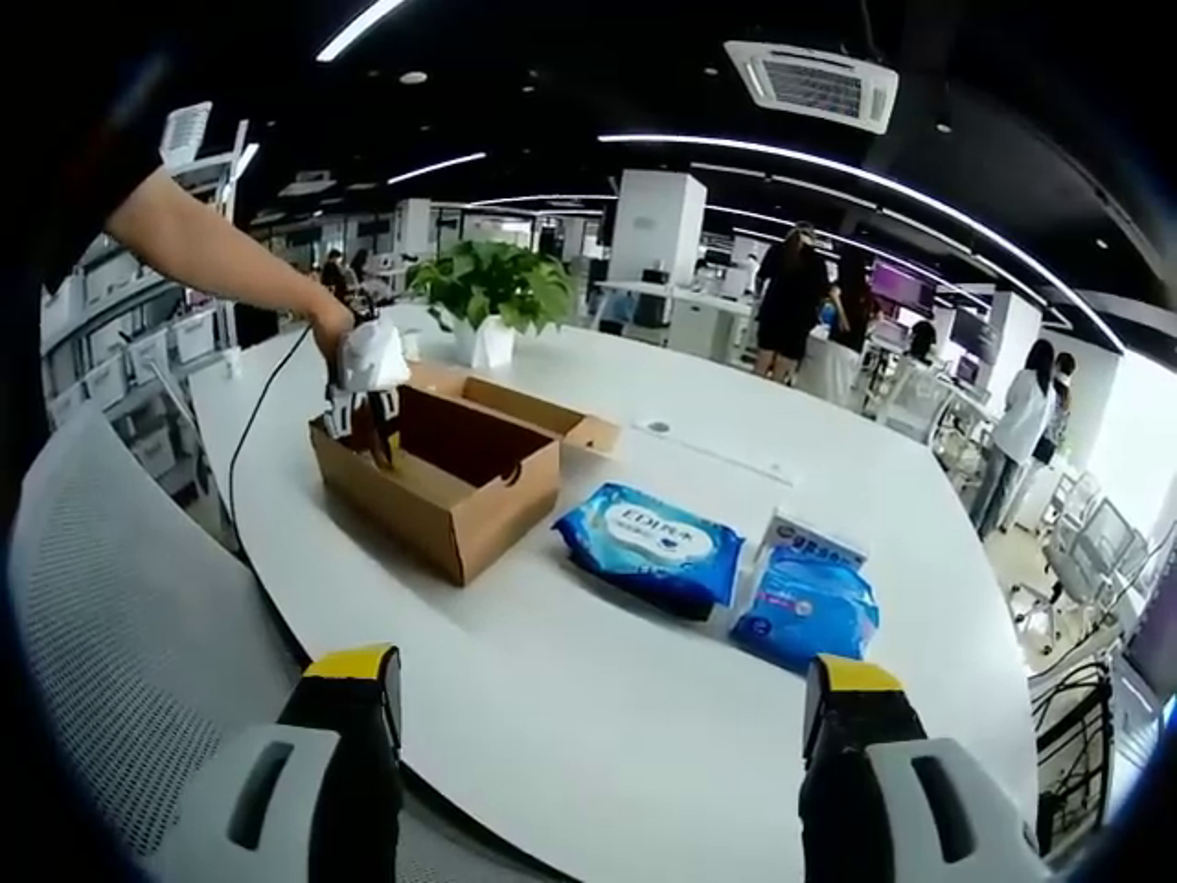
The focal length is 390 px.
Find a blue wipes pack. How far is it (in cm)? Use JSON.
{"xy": [675, 560], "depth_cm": 33.6}
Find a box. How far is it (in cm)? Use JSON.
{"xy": [464, 479], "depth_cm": 47.1}
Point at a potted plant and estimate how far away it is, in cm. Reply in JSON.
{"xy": [501, 289], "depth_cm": 74.4}
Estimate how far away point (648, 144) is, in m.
3.694
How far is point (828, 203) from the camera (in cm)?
401.9
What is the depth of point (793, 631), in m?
0.285
